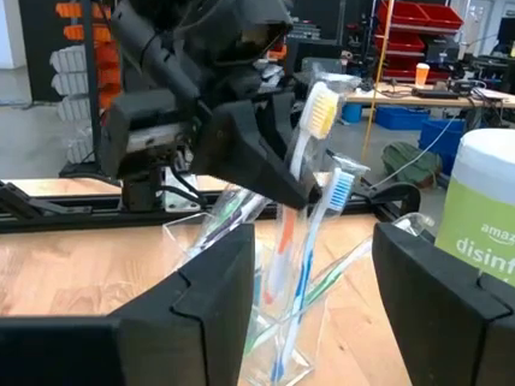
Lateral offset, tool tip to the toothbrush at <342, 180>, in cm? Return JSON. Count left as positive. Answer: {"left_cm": -3.1}
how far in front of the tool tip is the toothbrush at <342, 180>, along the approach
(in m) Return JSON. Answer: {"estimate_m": 0.131}
